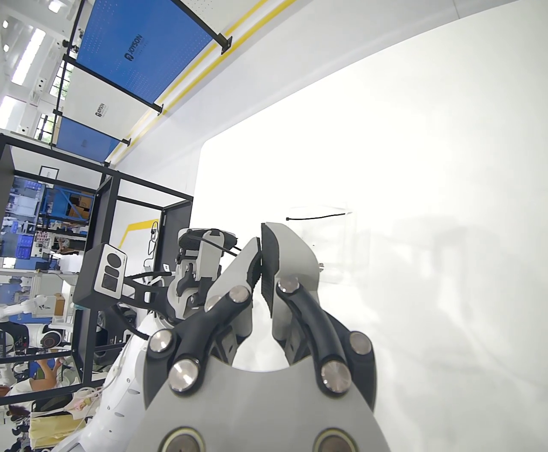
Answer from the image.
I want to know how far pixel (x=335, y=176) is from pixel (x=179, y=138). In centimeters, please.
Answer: roughly 251.4 centimeters
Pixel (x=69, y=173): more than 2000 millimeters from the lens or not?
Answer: yes
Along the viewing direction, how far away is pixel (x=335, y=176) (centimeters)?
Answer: 34.4 centimeters or so.
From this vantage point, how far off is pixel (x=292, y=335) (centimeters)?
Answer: About 8.0 centimeters.
